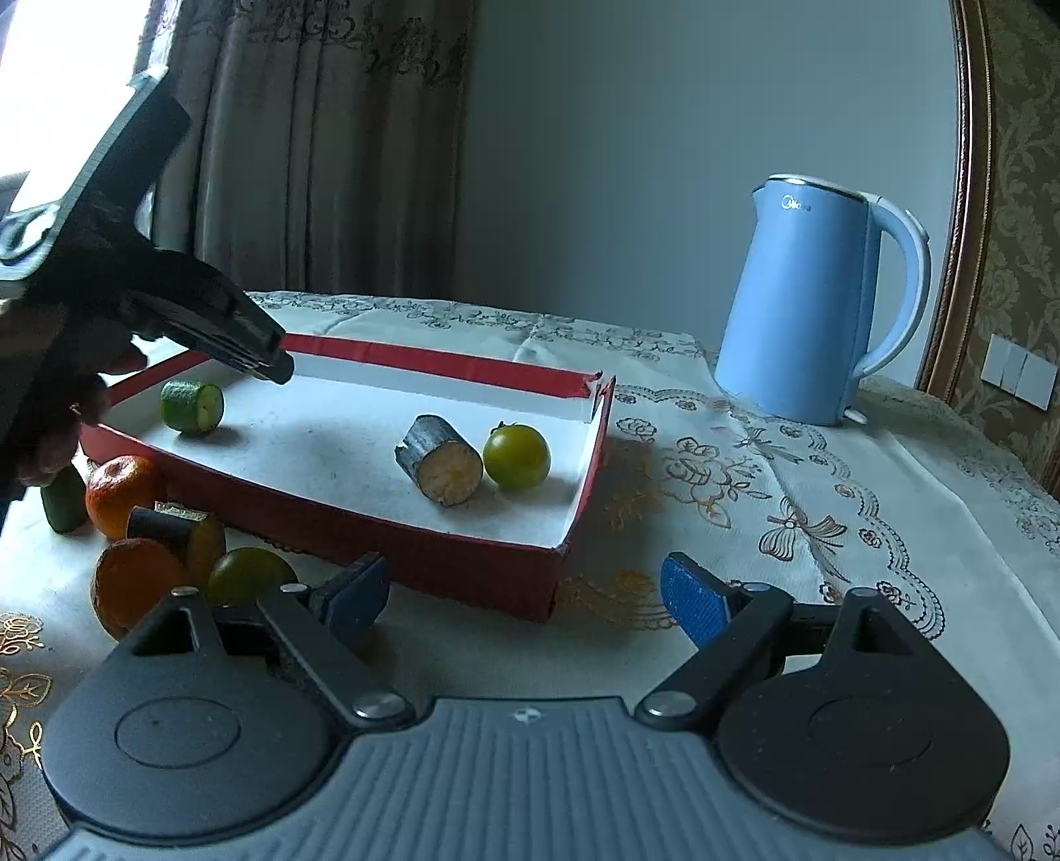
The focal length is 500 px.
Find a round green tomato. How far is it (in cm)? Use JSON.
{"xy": [517, 458], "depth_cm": 25.0}
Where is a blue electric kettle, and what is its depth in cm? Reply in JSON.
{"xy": [796, 357], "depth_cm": 40.7}
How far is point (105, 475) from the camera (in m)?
0.17
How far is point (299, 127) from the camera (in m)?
0.81
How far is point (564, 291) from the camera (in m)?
1.24
